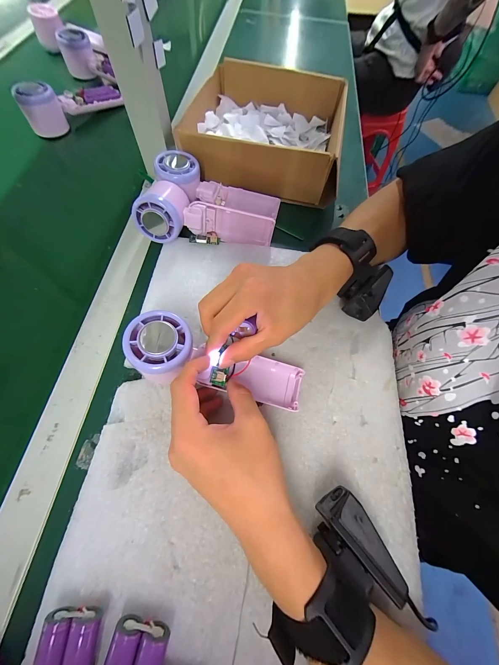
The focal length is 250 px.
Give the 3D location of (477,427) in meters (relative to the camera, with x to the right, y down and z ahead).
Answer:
(0.187, 0.078, 0.209)

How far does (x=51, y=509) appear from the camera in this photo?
0.218 meters

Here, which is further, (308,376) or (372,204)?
(372,204)

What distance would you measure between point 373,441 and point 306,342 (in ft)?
0.375

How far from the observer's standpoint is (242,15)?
639 mm

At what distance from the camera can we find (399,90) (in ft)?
3.216

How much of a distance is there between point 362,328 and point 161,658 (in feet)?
1.036

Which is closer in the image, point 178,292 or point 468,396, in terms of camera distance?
point 468,396

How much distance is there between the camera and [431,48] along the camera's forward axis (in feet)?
2.722

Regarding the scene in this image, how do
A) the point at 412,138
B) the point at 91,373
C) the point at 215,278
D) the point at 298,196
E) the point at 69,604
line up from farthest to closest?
1. the point at 412,138
2. the point at 298,196
3. the point at 215,278
4. the point at 91,373
5. the point at 69,604

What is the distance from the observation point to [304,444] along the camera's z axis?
0.237 meters

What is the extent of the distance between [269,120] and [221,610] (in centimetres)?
60.7

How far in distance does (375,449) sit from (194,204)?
0.326 metres

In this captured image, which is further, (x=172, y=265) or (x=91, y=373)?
(x=172, y=265)

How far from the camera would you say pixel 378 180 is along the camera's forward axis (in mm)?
1307

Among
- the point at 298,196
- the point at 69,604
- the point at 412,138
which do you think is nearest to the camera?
the point at 69,604

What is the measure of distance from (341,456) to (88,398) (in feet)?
0.821

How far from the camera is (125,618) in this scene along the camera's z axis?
0.174 m

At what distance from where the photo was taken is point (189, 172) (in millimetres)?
317

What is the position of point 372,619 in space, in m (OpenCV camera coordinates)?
(0.073, 0.171, 0.151)

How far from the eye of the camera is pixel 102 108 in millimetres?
442

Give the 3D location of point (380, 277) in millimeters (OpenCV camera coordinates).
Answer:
(146, -62, 283)

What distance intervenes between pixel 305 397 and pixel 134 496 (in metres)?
0.174
